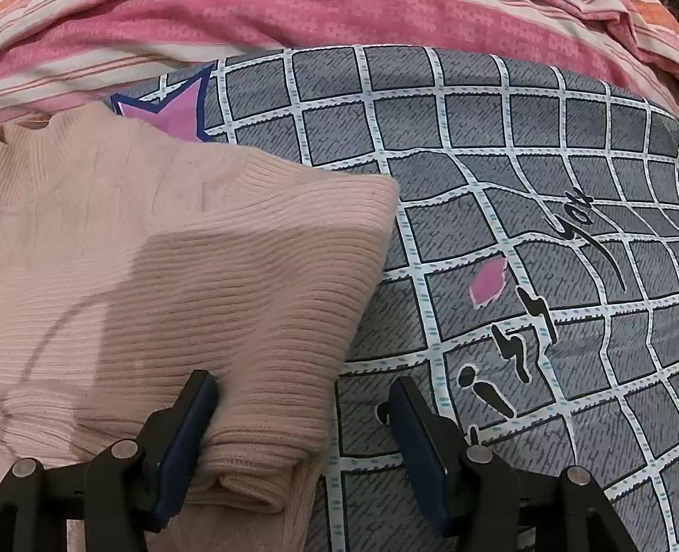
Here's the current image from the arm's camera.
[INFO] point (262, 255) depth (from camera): 13.0 cm.
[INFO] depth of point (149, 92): 19.3 cm.
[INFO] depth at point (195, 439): 8.1 cm.
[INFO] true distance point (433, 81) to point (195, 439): 20.9 cm.
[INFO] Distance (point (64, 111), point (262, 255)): 23.7 cm.
